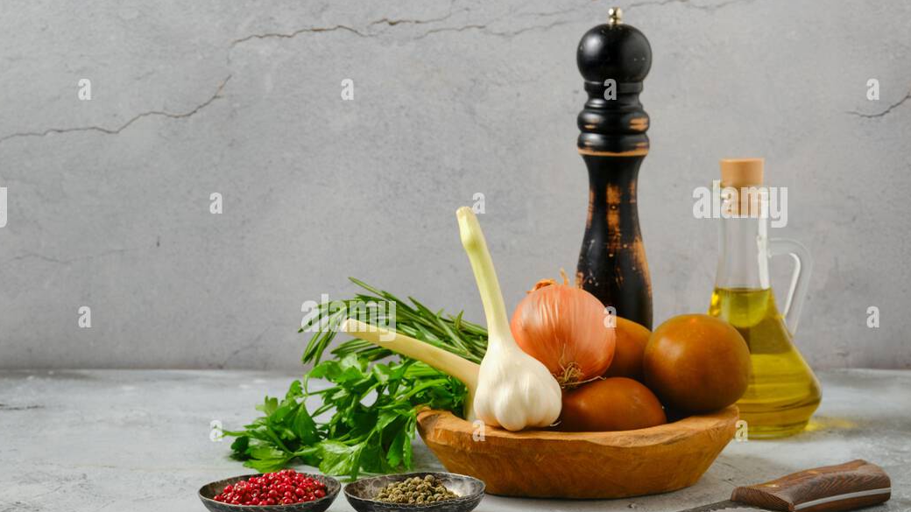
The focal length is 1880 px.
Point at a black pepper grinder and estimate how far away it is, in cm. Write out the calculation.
Location: (614, 167)
Endpoints: (611, 8), (623, 318)
Span in the image = √((623 - 611)² + (318 - 8)²) = 310 px
Physical span ≈ 23.1 cm
Distance = focal length × physical span / span in the image = 1880 × 23.1 / 310 = 140.1 cm
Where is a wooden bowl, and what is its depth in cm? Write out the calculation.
Location: (581, 455)
Endpoints: (435, 455), (727, 444)
Span in the image = √((727 - 435)² + (455 - 444)²) = 292 px
Physical span ≈ 19.5 cm
Distance = focal length × physical span / span in the image = 1880 × 19.5 / 292 = 125.5 cm
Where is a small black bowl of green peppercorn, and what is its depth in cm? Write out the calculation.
Location: (415, 496)
Endpoints: (345, 497), (482, 494)
Span in the image = √((482 - 345)² + (497 - 494)²) = 137 px
Physical span ≈ 8.9 cm
Distance = focal length × physical span / span in the image = 1880 × 8.9 / 137 = 122.1 cm
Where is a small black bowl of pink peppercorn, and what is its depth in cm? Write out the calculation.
Location: (270, 496)
Endpoints: (200, 497), (340, 490)
Span in the image = √((340 - 200)² + (497 - 490)²) = 140 px
Physical span ≈ 9.2 cm
Distance = focal length × physical span / span in the image = 1880 × 9.2 / 140 = 123.5 cm
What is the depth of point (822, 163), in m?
1.820
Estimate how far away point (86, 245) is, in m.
1.883
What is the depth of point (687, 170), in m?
1.828
